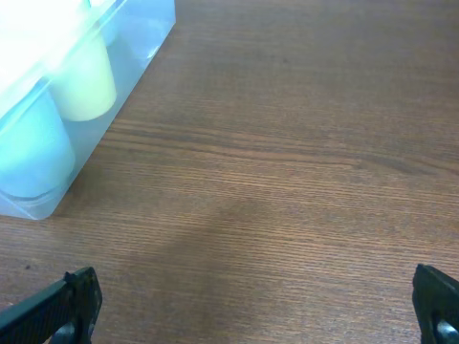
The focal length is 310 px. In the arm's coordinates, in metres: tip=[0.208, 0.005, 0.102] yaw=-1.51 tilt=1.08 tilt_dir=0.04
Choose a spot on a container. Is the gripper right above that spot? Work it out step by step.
Container: at (45, 72)
Where the gripper would land: (242, 342)
Offset right in the picture ≈ -0.122 m
Offset up in the picture ≈ 0.130 m
Picture right, in the arm's axes = (cos(yaw), sin(yaw)) = (cos(-1.51), sin(-1.51)) = (0.061, -0.998)
Picture up, in the arm's axes = (-sin(yaw), cos(yaw)) = (0.998, 0.061)
Move = offset right × picture right + offset up × picture up = -0.122 × (0.061, -0.998) + 0.130 × (0.998, 0.061) = (0.122, 0.130) m
New position = tip + move = (0.208, 0.005) + (0.122, 0.130) = (0.330, 0.135) m
Length of the move = √(0.122² + 0.130²) = 0.178 m
Lined up (within 0.02 m)? 0.178 ≥ 0.02, so no
